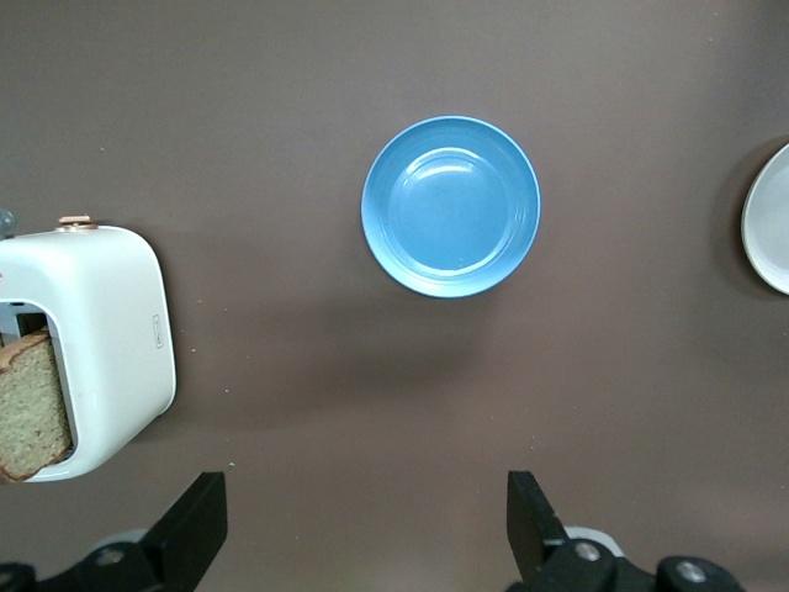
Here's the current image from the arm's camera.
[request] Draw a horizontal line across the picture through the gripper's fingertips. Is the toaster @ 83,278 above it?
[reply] Yes.
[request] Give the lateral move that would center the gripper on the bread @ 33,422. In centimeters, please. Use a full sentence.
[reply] The TCP must translate sideways to align with the bread @ 33,422, by 29.7 centimeters left.
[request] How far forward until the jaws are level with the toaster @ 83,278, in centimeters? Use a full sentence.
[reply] Moving straight along its axis, the tool tip reaches the level of the toaster @ 83,278 after 26.0 centimeters.
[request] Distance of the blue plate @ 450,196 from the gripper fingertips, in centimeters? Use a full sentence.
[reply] Right now, the blue plate @ 450,196 is 42.5 centimeters from the gripper tips.
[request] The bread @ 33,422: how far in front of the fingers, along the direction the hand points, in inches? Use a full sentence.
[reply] Measured along the approach axis, the fingertips are short of the bread @ 33,422 by 9.0 inches.
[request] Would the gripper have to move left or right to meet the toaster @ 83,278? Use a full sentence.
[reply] Relative to my fingers, the toaster @ 83,278 is on my left.
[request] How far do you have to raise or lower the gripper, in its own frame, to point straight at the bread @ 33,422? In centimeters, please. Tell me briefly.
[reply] It's 6.0 centimeters down.
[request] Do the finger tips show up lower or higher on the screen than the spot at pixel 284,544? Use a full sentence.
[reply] The finger tips are higher in the image.
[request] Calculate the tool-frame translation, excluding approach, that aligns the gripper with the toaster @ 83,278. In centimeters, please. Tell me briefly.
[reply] Go 26.9 centimeters left and 6.0 centimeters up.
